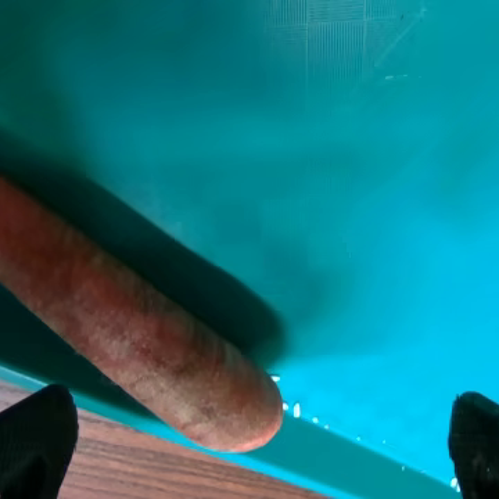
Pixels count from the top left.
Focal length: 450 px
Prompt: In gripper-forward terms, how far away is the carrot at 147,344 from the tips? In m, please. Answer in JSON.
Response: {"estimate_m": 0.011}

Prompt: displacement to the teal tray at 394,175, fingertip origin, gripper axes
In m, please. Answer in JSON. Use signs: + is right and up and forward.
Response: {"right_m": 0.035, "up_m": 0.038, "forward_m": 0.044}

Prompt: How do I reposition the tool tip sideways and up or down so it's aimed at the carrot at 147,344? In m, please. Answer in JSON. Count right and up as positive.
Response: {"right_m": -0.026, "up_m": 0.008}

